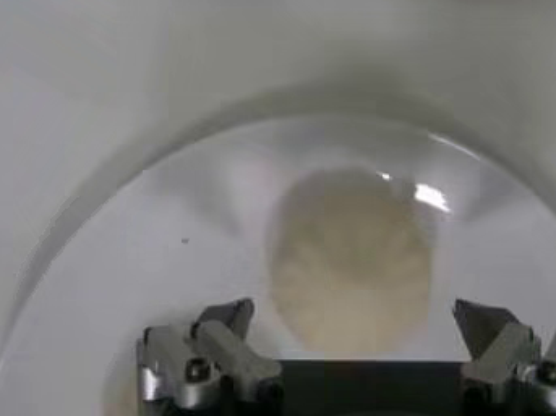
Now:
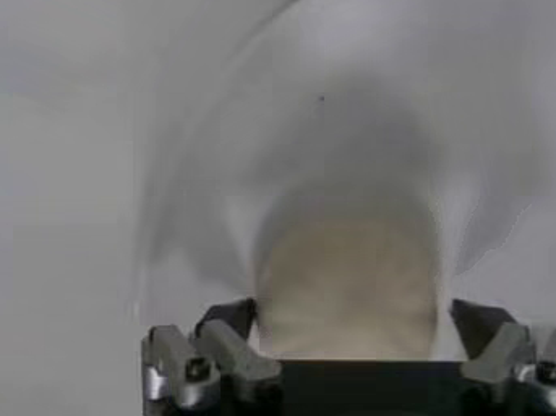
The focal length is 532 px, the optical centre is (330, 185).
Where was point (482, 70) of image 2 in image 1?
[337, 218]
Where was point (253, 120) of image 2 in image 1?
[120, 254]
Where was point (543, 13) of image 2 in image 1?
[395, 173]
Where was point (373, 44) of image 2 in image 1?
[237, 191]
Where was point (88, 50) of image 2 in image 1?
out of view
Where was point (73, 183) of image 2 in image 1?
out of view
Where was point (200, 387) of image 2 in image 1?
on the gripper
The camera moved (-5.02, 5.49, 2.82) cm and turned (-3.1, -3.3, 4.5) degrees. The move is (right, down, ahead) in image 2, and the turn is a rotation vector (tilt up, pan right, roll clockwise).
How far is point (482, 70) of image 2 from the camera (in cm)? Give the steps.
In image 1: (337, 218)
Lens distortion: small
With the camera's turn undone = (337, 218) rotated by (3.1, 3.3, -4.5) degrees = (369, 187)
Parallax in y = 187 − 70 = 117 px
Pixels from centre = 187 − 185 = 2 px
Depth = (focal length × move down − pixels from centre × move ahead) ÷ parallax = (532 × 5.49 − 2 × 2.82) ÷ 117 = (2920.68 − 5.64) ÷ 117 = 2915.04 ÷ 117 = 24.9 cm
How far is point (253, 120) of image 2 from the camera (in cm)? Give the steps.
In image 1: (120, 254)
Lens distortion: small
With the camera's turn undone = (120, 254) rotated by (3.1, 3.3, -4.5) degrees = (161, 238)
Parallax in y = 238 − 120 = 118 px
Pixels from centre = 238 − 185 = 53 px
Depth = (focal length × move down − pixels from centre × move ahead) ÷ parallax = (532 × 5.49 − 53 × 2.82) ÷ 118 = (2920.68 − 149.46) ÷ 118 = 2771.22 ÷ 118 = 23.5 cm
